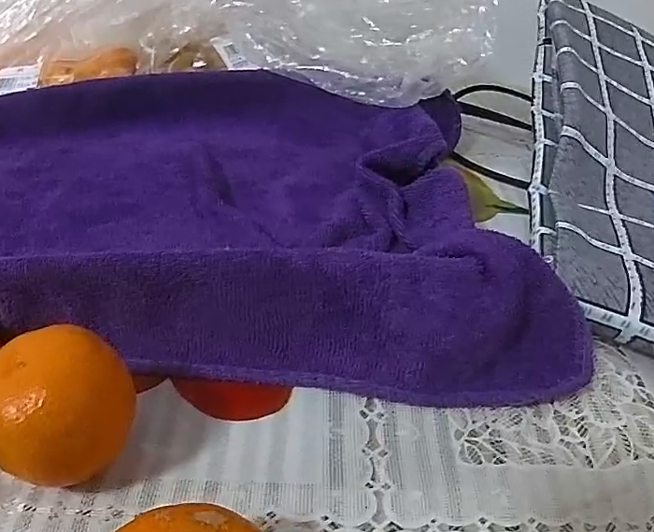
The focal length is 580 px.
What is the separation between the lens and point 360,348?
0.162 metres

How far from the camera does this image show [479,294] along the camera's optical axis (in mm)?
158

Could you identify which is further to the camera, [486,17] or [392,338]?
[486,17]

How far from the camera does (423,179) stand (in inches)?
8.80

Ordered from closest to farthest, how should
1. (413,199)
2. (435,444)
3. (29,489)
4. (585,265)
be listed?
1. (29,489)
2. (435,444)
3. (585,265)
4. (413,199)

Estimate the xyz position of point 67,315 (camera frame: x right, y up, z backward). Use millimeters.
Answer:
(-76, -13, -158)

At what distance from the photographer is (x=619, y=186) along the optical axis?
0.270m

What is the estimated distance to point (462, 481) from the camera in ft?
0.469

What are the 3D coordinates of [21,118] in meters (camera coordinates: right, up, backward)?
(-0.182, 0.104, -0.320)

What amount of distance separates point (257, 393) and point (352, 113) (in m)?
0.175

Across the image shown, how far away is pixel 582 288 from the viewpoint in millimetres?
191

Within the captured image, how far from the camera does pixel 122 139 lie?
0.319 metres

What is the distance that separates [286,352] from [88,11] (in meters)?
0.379

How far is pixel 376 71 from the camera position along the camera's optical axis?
304mm

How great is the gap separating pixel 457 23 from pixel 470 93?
0.265 ft

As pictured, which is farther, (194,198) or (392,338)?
(194,198)

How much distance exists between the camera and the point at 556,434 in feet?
0.522

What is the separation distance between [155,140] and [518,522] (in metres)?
0.269

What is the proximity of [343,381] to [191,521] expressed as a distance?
76 millimetres

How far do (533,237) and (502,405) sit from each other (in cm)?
8.9

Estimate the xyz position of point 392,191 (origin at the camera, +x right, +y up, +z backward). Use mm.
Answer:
(27, 31, -236)

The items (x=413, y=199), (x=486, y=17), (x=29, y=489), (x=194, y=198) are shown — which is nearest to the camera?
(x=29, y=489)
